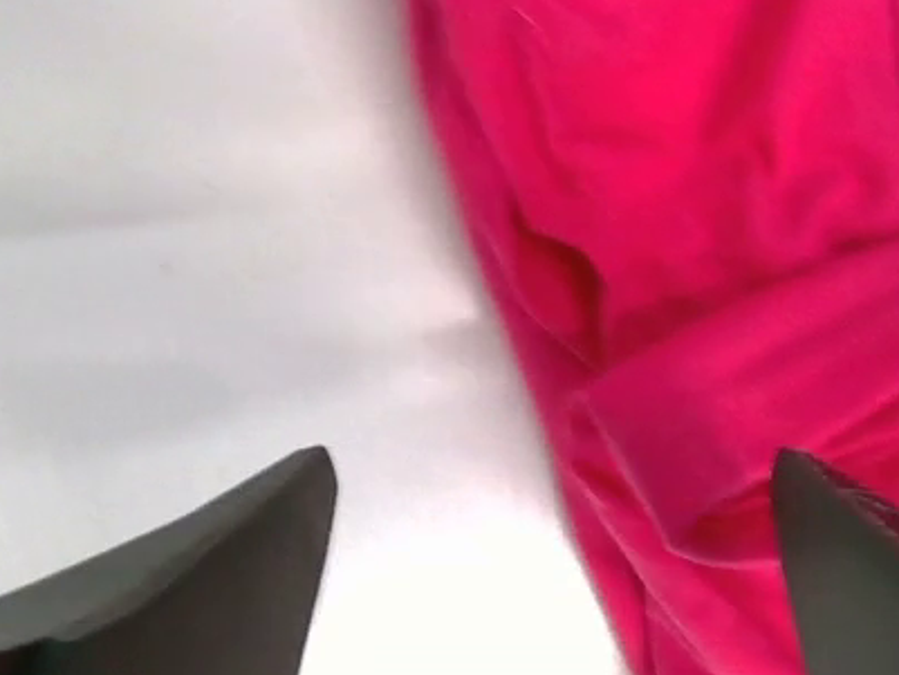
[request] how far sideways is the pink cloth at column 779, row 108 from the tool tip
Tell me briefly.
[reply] Just about 5.5 centimetres to the right.
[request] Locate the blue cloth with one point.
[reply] This image doesn't seem to have a blue cloth in it.
